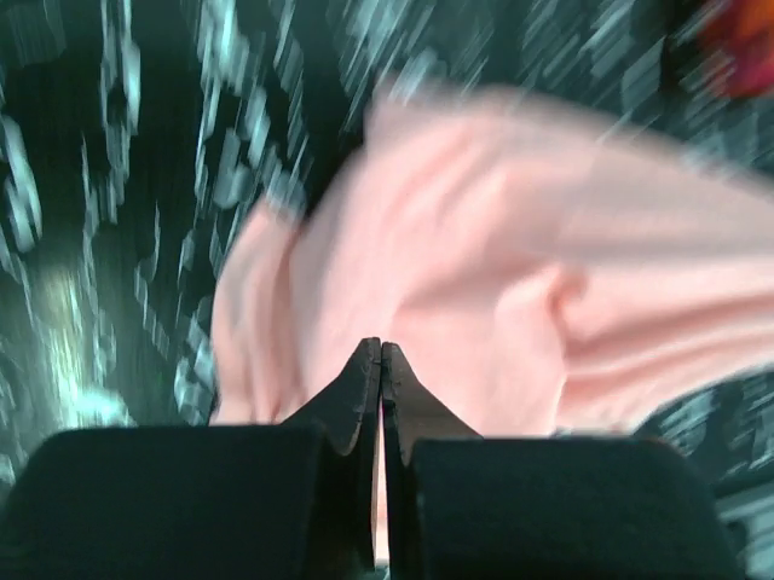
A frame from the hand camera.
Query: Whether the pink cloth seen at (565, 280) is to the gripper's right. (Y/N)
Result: Y.
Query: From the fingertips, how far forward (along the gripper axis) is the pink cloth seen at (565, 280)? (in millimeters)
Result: 182
